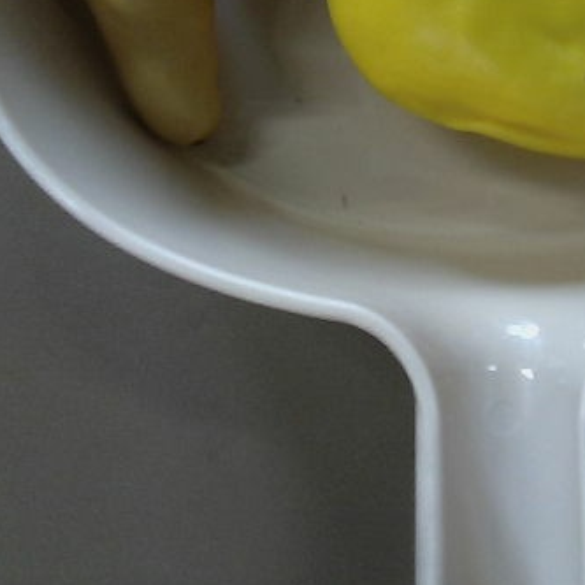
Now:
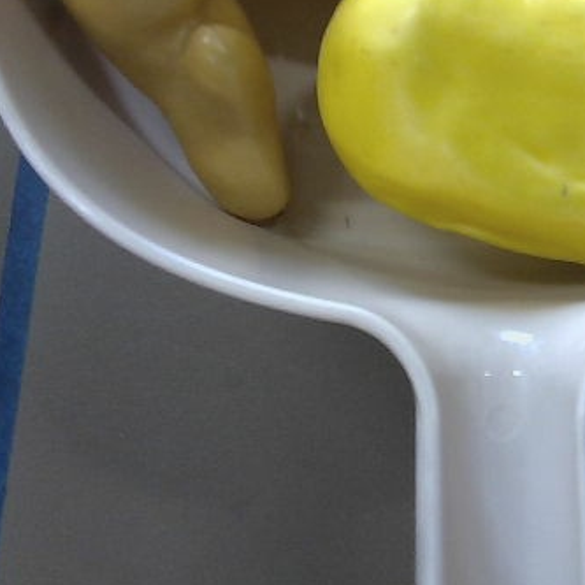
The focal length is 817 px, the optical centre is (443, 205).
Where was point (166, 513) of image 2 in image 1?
[136, 465]
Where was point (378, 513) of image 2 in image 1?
[367, 452]
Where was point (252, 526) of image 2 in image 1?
[230, 473]
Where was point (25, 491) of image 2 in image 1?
out of view
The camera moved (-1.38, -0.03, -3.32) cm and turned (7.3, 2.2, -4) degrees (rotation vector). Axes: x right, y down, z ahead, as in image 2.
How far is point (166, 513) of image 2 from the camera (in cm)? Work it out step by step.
Same point in image 1: (136, 465)
Lens distortion: small
With the camera's turn undone = (136, 465) rotated by (-7.3, -2.2, 4) degrees = (61, 565)
Shift in x = 61 - 166 = -105 px
Pixels from centre = 61 - 443 = -382 px
Depth = (focal length × move right - pixels from centre × move ahead) / shift = (817 × (-1.38) - (-382) × (-3.32)) / (-105) = (-1127.46 - 1268.24) / (-105) = -2395.7 / (-105) = 22.8 cm
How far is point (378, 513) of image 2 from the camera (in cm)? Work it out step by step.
Same point in image 1: (367, 452)
Lens distortion: small
With the camera's turn undone = (367, 452) rotated by (-7.3, -2.2, 4) degrees = (309, 565)
Shift in x = 309 - 378 = -69 px
Pixels from centre = 309 - 443 = -134 px
Depth = (focal length × move right - pixels from centre × move ahead) / shift = (817 × (-1.38) - (-134) × (-3.32)) / (-69) = (-1127.46 - 444.88) / (-69) = -1572.34 / (-69) = 22.8 cm
